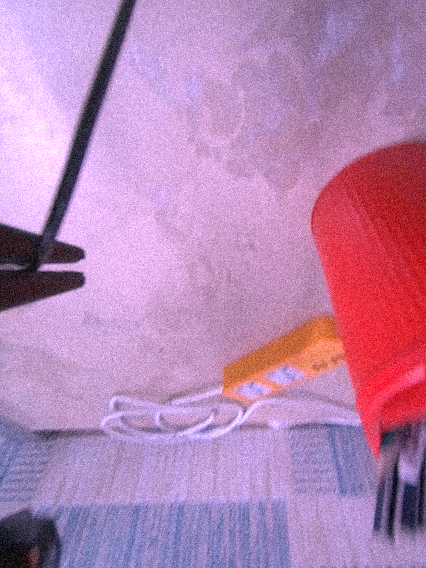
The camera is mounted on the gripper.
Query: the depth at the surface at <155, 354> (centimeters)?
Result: approx. 37.2 cm
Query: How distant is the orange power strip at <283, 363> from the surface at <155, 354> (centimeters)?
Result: approx. 14.2 cm
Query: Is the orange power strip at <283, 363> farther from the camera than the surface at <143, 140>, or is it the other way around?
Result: the orange power strip at <283, 363>
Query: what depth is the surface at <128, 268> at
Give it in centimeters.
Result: approx. 26.8 cm
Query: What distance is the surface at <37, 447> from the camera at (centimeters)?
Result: approx. 64.3 cm
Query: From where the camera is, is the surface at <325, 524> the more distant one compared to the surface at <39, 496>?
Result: no
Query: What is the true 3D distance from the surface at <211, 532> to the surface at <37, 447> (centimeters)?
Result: approx. 35.5 cm
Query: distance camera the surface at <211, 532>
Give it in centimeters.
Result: approx. 51.1 cm
